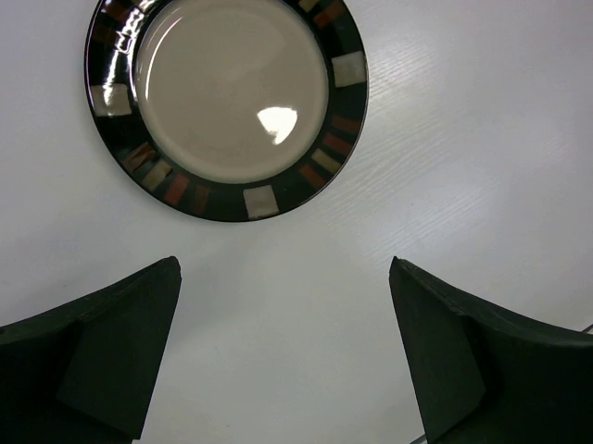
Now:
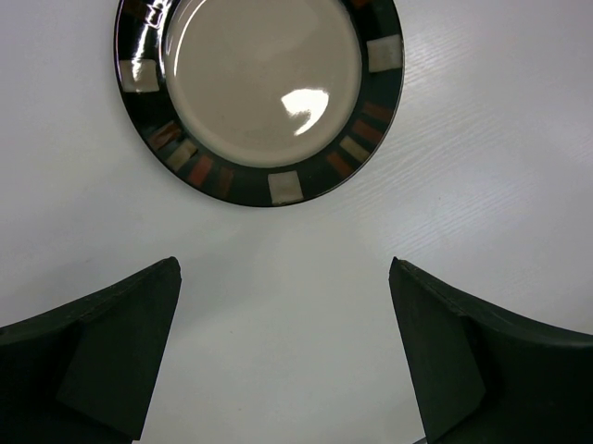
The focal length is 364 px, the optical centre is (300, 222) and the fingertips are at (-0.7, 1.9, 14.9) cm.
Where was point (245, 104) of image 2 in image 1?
[217, 123]
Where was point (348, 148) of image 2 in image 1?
[320, 160]
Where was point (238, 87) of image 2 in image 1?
[209, 107]
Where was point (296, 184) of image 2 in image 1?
[271, 198]
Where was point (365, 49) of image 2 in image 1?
[330, 66]
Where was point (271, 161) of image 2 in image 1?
[246, 177]
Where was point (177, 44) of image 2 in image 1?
[147, 68]
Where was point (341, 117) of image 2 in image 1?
[311, 132]
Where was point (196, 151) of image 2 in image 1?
[171, 170]
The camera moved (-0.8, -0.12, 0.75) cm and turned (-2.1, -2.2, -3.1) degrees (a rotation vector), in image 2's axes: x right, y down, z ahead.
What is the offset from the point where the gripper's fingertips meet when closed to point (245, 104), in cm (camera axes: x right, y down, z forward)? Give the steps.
Same point in image 1: (217, 123)
Lens distortion: small
With the camera's turn undone = (217, 123) rotated by (2.1, 2.2, 3.1) degrees = (237, 105)
Disparity in x = 237 − 245 = -8 px, too small to triangulate
Estimated depth ≈ 29.7 cm
Right of the camera = (x − centre x) × depth ÷ focal length = (245 − 300) × 29.7 ÷ 364 = -4.5 cm
Down from the camera = (y − centre y) × depth ÷ focal length = (104 − 222) × 29.7 ÷ 364 = -9.6 cm
From the fingertips = (right, down, depth) − fingertips = (-4.5, -9.6, 29.7) − (-0.7, 1.9, 14.9) = (-3.8, -11.5, 14.8) cm
Between the fingers? no
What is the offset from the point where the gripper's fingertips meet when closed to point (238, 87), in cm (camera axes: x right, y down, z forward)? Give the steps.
Same point in image 1: (209, 107)
Lens distortion: small
With the camera's turn undone = (209, 107) rotated by (2.1, 2.2, 3.1) degrees = (229, 89)
Disparity in x = 229 − 238 = -9 px, too small to triangulate
Estimated depth ≈ 29.4 cm
Right of the camera = (x − centre x) × depth ÷ focal length = (238 − 300) × 29.4 ÷ 364 = -5.0 cm
Down from the camera = (y − centre y) × depth ÷ focal length = (87 − 222) × 29.4 ÷ 364 = -10.9 cm
From the fingertips = (right, down, depth) − fingertips = (-5.0, -10.9, 29.4) − (-0.7, 1.9, 14.9) = (-4.3, -12.8, 14.5) cm
Between the fingers? no
